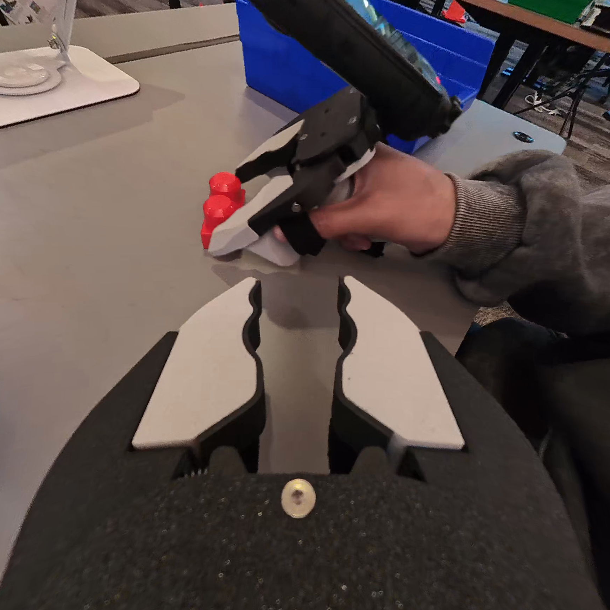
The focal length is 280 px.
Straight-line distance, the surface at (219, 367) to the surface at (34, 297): 21 centimeters.
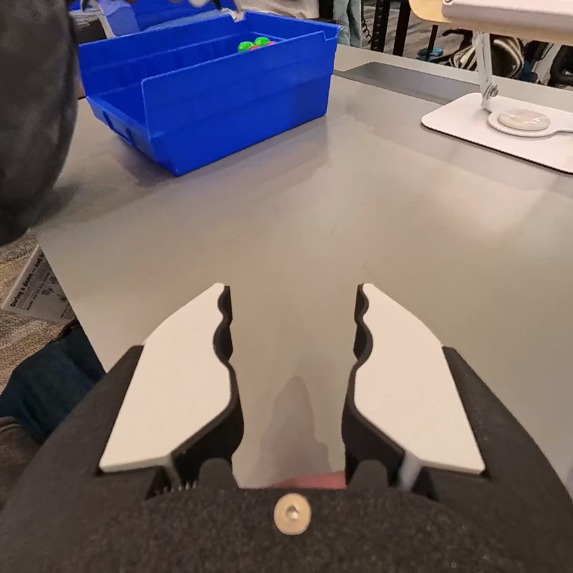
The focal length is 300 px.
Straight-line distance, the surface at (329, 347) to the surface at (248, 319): 7 centimeters.
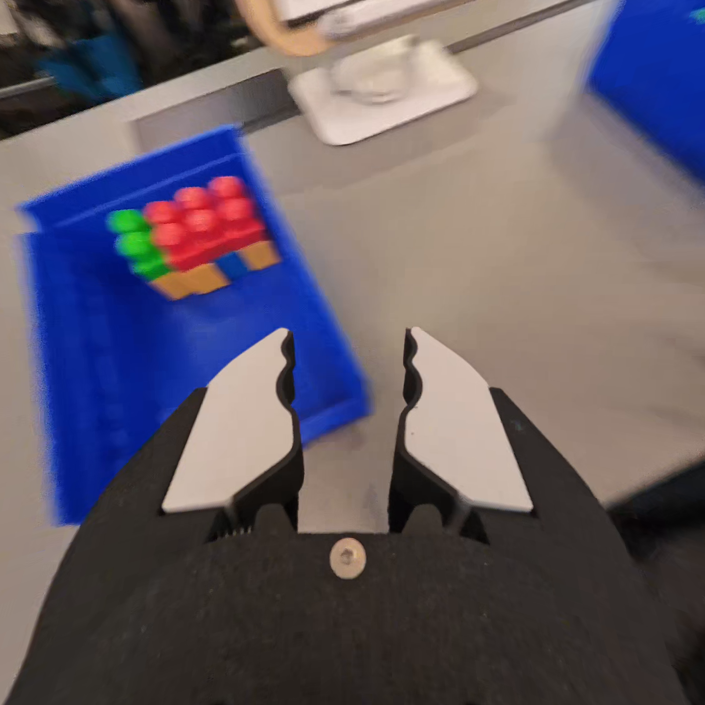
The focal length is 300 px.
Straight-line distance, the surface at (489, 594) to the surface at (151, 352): 37 centimeters.
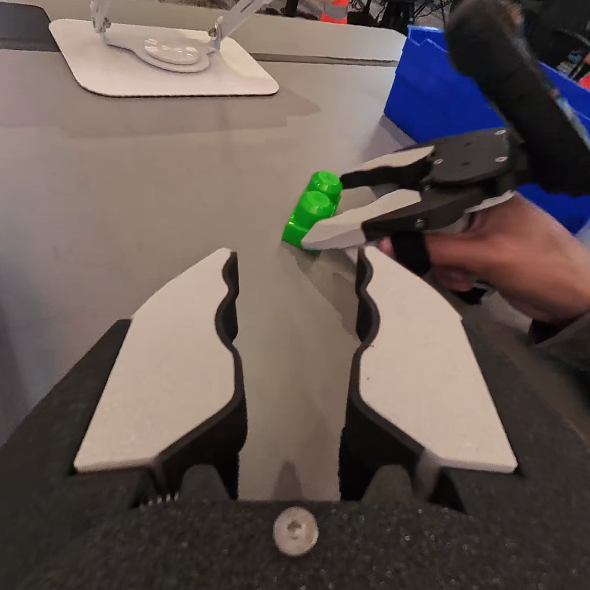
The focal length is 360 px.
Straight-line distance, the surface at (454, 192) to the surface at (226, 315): 18 centimeters.
